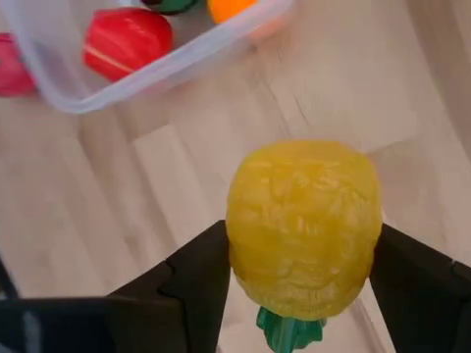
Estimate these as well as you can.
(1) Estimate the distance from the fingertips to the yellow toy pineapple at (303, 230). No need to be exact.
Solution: 1 in away.
